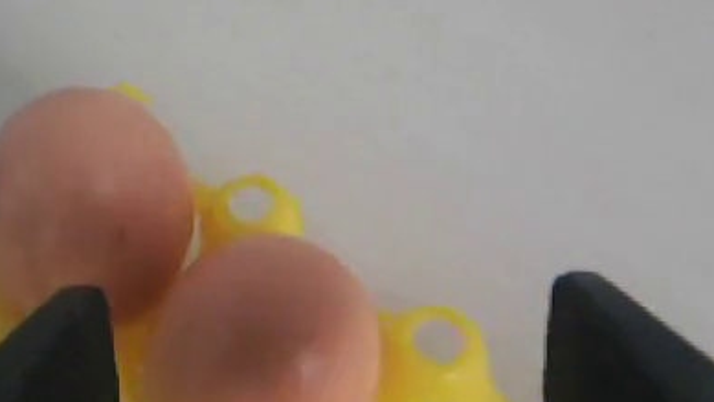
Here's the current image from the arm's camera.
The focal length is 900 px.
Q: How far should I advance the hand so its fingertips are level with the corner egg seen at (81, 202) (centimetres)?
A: 4.9 centimetres
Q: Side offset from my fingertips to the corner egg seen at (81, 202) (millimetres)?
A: Left by 44 millimetres
